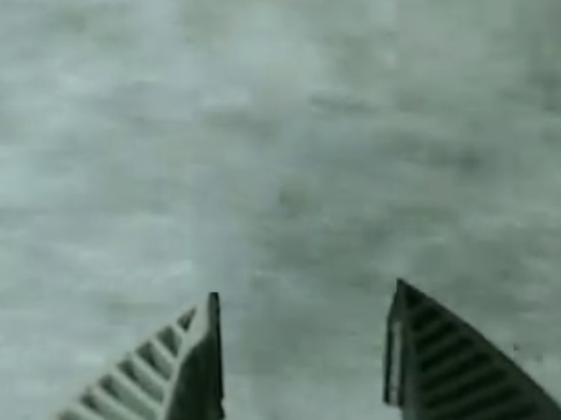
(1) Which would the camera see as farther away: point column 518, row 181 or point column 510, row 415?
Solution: point column 518, row 181
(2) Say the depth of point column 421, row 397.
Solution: about 3.8 inches
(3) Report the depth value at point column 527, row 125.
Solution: about 5.2 inches
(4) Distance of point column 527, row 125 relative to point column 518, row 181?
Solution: about 0.4 inches
